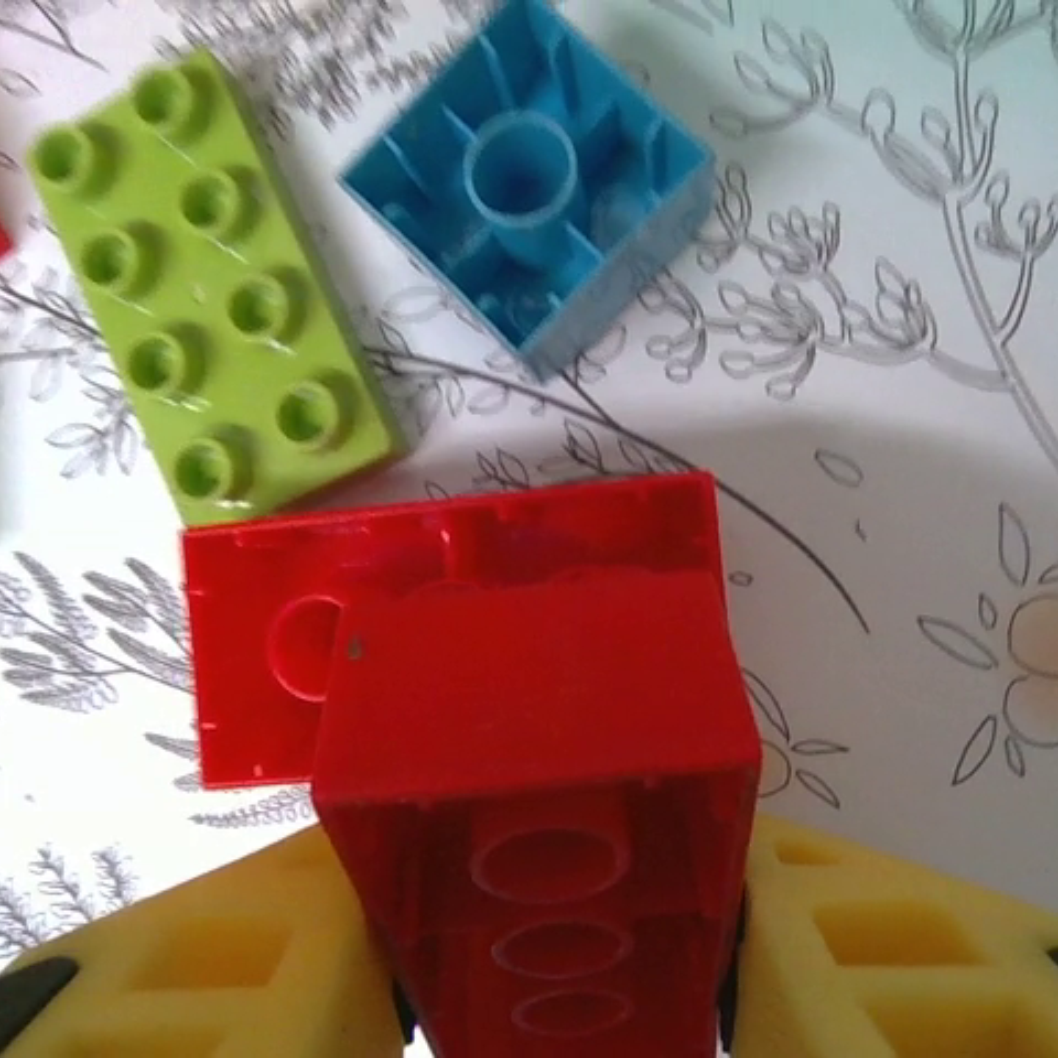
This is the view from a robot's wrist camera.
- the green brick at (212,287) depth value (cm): 11.7
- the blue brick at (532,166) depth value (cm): 10.4
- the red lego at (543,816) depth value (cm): 6.1
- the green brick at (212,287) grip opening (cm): 3.1
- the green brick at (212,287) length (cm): 6.2
